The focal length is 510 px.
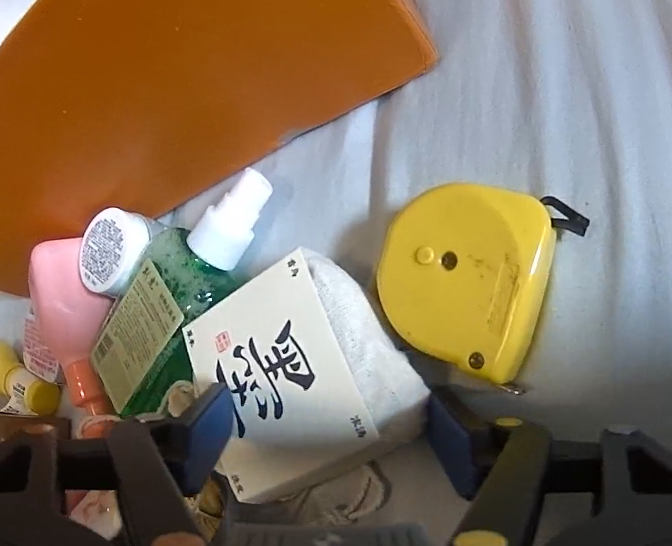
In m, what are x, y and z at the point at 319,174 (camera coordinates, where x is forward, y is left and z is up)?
(0.197, 0.006, 0.038)

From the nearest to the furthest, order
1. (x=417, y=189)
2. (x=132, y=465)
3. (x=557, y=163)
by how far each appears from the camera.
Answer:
(x=132, y=465) < (x=557, y=163) < (x=417, y=189)

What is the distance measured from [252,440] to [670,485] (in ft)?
0.385

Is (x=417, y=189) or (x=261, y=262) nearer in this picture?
(x=417, y=189)

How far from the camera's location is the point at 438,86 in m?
0.181

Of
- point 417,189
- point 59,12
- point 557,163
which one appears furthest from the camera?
point 417,189

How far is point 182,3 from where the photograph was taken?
0.131 meters

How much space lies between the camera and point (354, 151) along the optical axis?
7.56 inches

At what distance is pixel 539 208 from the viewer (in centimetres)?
13.1

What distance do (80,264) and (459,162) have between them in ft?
0.560

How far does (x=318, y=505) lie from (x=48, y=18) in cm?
18.0

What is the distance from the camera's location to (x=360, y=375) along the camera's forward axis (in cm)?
14.0

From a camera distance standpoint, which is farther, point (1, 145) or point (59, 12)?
point (1, 145)

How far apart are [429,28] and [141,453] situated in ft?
0.606

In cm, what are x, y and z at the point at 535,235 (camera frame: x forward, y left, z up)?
(12.9, -5.2, 1.0)

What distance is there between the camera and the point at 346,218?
0.186 m

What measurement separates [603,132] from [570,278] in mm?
50

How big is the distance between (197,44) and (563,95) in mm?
121

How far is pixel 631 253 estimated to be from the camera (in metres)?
0.133

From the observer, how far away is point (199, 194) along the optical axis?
0.232 metres

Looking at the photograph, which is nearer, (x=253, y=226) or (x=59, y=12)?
(x=59, y=12)

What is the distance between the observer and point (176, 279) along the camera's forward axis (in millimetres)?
189

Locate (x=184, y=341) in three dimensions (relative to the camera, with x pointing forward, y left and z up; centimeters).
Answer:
(18.1, 5.5, -2.5)
